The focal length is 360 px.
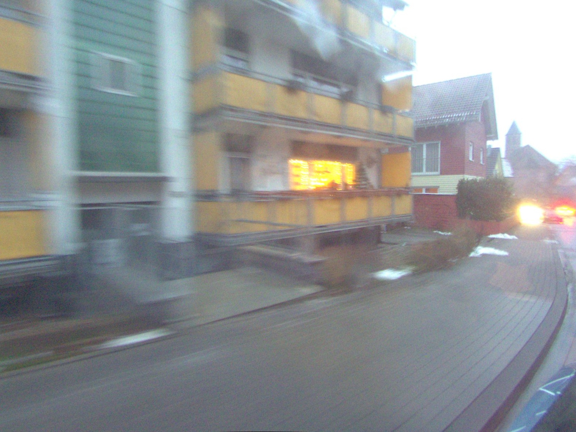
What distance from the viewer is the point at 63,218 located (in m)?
7.12

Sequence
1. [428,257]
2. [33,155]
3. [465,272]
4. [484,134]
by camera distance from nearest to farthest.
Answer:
[33,155] < [465,272] < [428,257] < [484,134]

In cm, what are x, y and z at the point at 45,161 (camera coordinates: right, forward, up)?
(-424, 597, 92)

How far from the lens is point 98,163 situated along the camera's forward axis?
25.1 ft

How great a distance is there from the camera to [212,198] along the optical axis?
28.1 feet

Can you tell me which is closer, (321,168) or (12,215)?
(12,215)

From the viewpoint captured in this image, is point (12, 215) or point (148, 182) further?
point (148, 182)

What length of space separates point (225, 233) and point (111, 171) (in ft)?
9.57

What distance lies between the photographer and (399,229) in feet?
65.3

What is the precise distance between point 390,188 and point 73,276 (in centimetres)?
999

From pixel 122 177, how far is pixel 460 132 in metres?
20.3

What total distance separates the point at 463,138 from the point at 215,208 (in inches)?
734

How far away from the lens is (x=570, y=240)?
1827 centimetres

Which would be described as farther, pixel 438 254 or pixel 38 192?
pixel 438 254

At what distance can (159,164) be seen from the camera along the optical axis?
868 centimetres

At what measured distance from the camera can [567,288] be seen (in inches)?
280

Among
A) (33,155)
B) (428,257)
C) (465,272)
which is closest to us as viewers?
(33,155)

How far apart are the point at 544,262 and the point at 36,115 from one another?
1237 cm

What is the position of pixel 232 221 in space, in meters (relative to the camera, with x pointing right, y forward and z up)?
(-1.07, 6.76, -0.09)

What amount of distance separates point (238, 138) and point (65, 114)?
4.45 metres

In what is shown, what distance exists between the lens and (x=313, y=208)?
33.5 feet

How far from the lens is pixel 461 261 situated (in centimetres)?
936

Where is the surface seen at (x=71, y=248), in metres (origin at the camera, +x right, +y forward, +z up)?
(-4.57, 7.27, -0.66)
